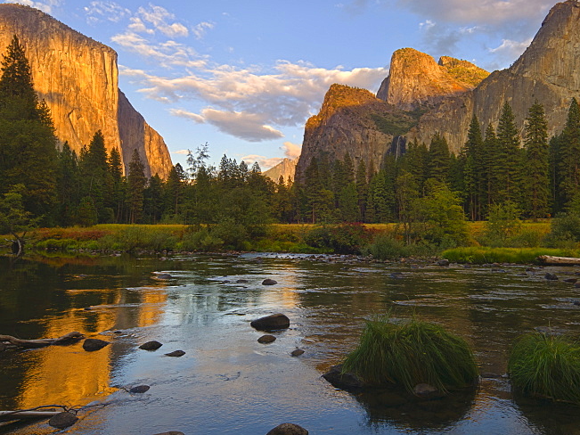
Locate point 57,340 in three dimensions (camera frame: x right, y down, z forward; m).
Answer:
(-6.00, 3.19, 12.89)

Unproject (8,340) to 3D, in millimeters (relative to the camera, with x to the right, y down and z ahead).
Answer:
(-6836, 2995, 12276)

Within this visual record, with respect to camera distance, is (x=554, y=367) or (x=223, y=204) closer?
(x=554, y=367)

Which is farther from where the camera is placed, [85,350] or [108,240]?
[108,240]

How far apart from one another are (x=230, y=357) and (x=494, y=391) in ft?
20.9

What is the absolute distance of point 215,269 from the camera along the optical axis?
115 feet

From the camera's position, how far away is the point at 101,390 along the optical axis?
942cm

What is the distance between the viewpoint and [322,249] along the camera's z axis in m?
52.5

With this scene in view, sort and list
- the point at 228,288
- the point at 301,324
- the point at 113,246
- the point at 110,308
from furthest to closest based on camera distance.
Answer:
the point at 113,246 > the point at 228,288 > the point at 110,308 > the point at 301,324

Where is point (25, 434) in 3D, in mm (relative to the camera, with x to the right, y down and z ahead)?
(-3883, 3220, 7449)

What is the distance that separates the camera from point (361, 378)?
933cm

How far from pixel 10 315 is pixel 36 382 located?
27.9 feet

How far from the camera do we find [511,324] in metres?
14.0

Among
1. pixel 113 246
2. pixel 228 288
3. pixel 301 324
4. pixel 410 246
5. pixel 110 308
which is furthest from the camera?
pixel 113 246

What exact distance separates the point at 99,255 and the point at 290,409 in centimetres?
4641

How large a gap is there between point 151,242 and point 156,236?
937 millimetres

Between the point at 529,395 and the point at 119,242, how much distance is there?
2102 inches

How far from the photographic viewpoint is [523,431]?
683 cm

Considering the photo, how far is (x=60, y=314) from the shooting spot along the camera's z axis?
56.6 feet

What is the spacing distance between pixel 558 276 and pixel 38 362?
2714 centimetres

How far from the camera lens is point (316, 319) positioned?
1616 cm

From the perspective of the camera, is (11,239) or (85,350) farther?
(11,239)

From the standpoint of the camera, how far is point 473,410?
7.77m
